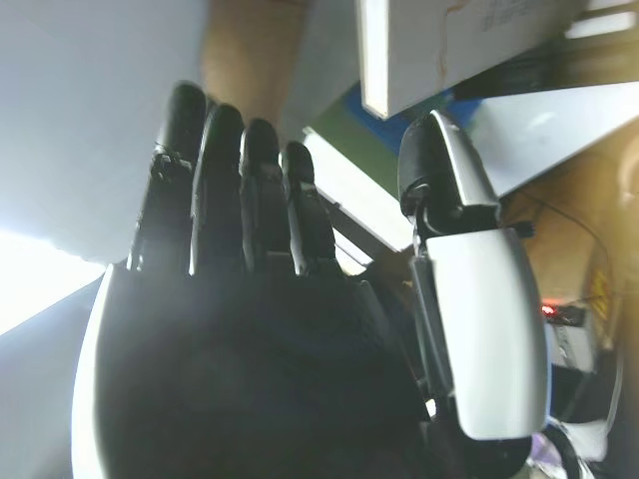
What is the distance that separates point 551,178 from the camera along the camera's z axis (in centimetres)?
82.0

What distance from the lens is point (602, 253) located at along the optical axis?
2.500ft

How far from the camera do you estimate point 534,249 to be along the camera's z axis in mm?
845

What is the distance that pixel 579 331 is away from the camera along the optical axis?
0.692 meters

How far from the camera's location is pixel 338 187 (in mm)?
428

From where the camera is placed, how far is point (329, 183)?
1.412 ft

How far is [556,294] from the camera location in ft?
2.430

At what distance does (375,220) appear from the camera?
1.435 ft
